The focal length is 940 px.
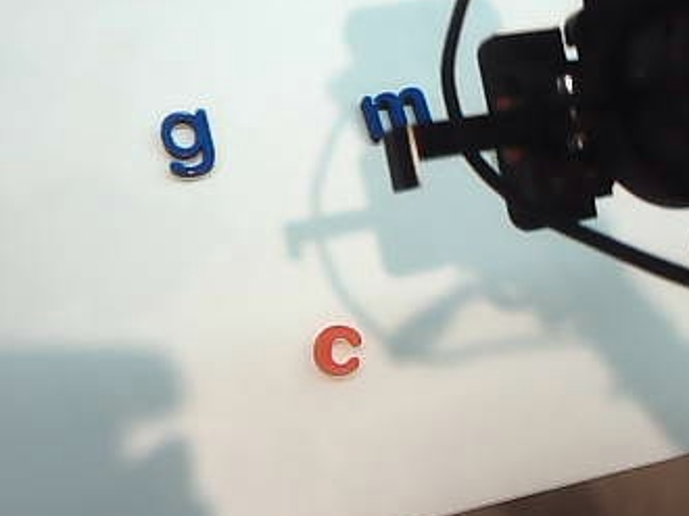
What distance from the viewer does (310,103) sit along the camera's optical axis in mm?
481

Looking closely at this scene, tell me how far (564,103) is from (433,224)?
0.723 ft

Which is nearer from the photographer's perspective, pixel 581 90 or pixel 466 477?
pixel 581 90

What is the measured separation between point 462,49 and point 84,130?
195mm

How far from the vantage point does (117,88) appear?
0.467 meters

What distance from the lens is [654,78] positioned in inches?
9.04

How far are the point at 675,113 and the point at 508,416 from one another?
0.260 metres

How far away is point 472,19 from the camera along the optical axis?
506 millimetres

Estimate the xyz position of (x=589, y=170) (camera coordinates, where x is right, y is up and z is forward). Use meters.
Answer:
(0.070, 0.025, 0.266)

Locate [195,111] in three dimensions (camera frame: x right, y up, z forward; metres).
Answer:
(-0.072, 0.071, 0.468)

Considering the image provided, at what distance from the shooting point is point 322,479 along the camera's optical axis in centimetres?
44.1

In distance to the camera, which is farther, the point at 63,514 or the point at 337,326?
the point at 337,326

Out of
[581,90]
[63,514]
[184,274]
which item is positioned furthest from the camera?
[184,274]

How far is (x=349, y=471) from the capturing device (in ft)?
1.455

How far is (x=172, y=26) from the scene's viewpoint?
47.8cm

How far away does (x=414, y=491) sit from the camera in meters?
0.446

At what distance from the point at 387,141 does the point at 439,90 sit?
24.8 centimetres

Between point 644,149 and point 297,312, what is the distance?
0.788ft

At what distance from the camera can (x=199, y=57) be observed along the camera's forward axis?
1.564 ft

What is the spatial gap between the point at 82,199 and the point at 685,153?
0.302 metres

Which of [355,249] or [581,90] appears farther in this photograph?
[355,249]

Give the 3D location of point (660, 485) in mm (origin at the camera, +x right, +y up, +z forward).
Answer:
(409, -296, 1209)

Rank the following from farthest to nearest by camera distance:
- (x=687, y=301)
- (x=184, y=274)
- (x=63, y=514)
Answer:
(x=687, y=301) > (x=184, y=274) > (x=63, y=514)
